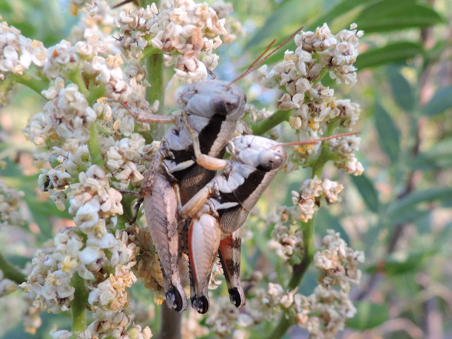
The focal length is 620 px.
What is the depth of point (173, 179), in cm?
6.4
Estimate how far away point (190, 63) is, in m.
0.059
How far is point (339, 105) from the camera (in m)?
0.062
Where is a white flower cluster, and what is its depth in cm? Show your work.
Position in the image: (309, 84)
Edge pixels: (294, 168), (327, 26)
Span in the image = sqrt((327 - 294)^2 + (168 - 26)^2) = 146 px
Actual span: about 1.4 cm
Distance from the camera = focal length * actual span / span in the image = 620 * 1.4 / 146 = 5.9 cm
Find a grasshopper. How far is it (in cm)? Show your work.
Position in the image: (182, 165)
Edge pixels: (169, 305), (273, 41)
Span in the image = sqrt((273 - 169)^2 + (305 - 41)^2) = 284 px
Actual span: about 2.8 cm
Distance from the camera = focal length * actual span / span in the image = 620 * 2.8 / 284 = 6.1 cm
